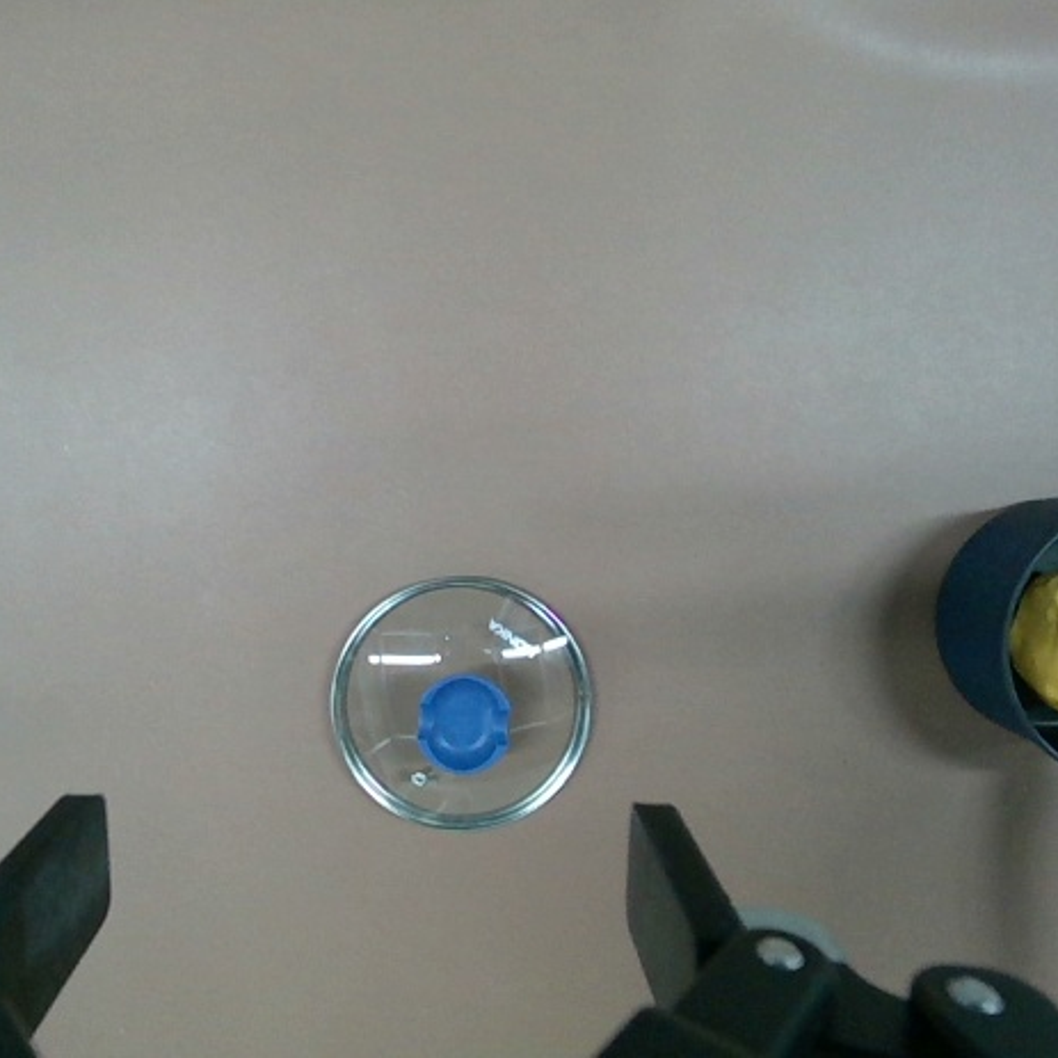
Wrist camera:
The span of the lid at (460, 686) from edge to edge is 0.173 meters.
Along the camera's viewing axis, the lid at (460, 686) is 0.542 meters out.
